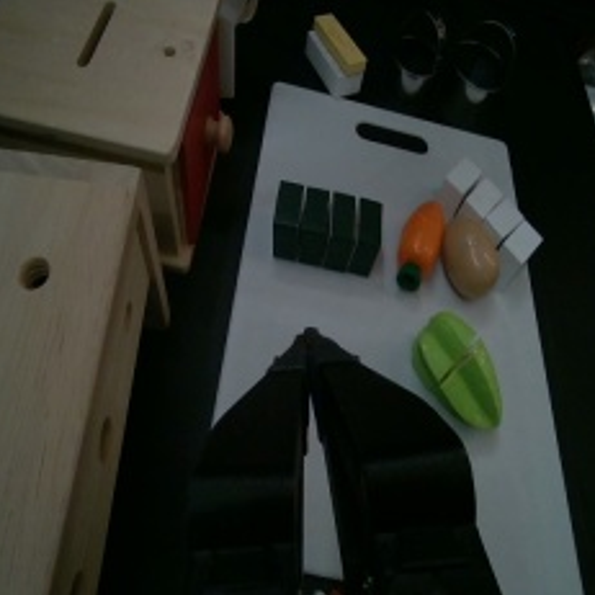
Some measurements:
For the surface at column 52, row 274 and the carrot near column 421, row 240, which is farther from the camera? The carrot near column 421, row 240
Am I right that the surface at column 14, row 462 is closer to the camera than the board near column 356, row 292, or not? Yes
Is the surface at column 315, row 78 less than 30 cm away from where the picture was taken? No
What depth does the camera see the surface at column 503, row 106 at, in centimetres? 46.0 cm
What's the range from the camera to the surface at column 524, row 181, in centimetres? 41.8 cm
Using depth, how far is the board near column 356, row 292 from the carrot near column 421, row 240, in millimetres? 60 mm
